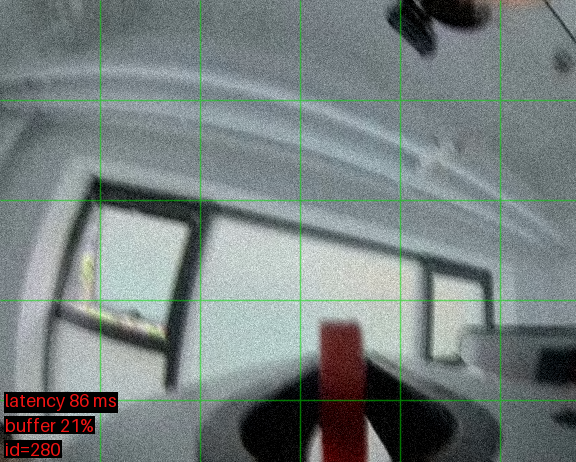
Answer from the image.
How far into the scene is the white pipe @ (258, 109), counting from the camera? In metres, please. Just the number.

0.95

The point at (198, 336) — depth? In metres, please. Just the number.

1.23

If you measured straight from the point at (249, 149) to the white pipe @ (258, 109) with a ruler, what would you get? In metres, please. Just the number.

0.30

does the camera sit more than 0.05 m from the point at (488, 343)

Yes

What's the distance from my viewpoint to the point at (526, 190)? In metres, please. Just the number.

1.49

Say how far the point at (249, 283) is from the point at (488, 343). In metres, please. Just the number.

1.35

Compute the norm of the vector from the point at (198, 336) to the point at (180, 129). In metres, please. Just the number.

1.17

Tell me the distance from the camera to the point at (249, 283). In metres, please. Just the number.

1.36

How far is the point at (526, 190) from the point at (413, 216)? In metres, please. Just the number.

1.78

